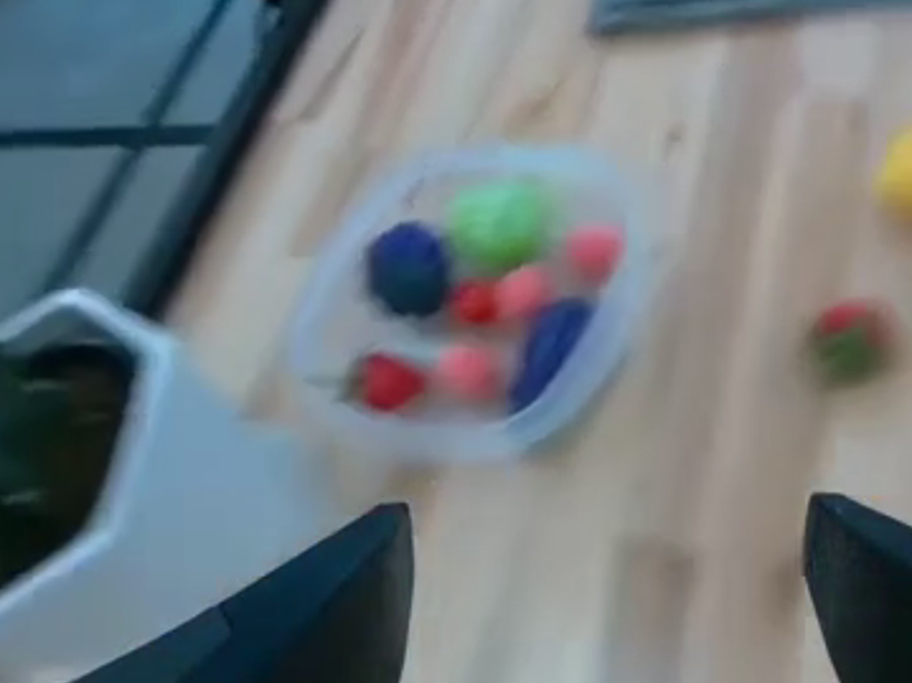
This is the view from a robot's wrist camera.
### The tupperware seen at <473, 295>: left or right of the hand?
Left

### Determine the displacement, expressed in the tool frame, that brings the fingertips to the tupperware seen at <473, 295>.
3.9 cm to the left / 4.1 cm down / 31.2 cm forward

